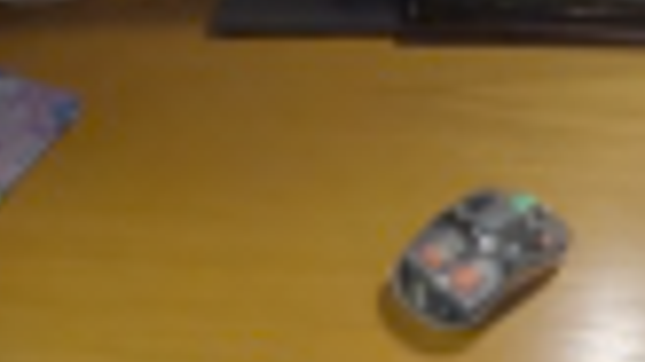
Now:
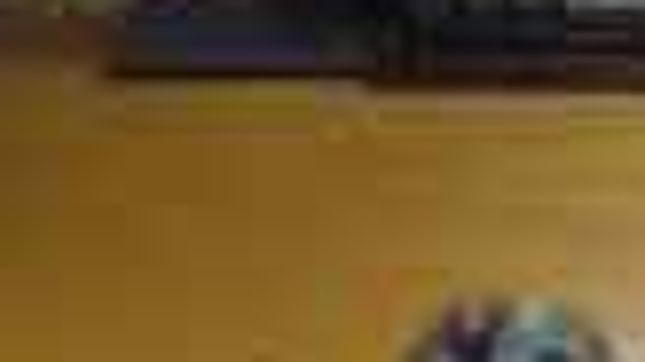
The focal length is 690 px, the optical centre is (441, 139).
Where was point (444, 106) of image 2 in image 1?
[448, 56]
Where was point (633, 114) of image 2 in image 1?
[578, 63]
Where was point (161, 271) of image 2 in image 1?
[267, 156]
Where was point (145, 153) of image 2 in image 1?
[249, 86]
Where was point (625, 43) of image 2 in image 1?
[573, 14]
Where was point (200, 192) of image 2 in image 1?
[289, 110]
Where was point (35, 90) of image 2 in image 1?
[159, 44]
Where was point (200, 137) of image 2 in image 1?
[286, 76]
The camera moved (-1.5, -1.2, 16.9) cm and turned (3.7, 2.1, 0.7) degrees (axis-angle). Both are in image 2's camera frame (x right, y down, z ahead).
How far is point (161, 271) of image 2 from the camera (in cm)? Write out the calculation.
Same point in image 1: (267, 156)
Lens distortion: too large to triangulate
Depth ≈ 25.0 cm
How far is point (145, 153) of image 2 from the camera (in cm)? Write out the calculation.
Same point in image 1: (249, 86)
Lens distortion: too large to triangulate
Depth ≈ 30.2 cm
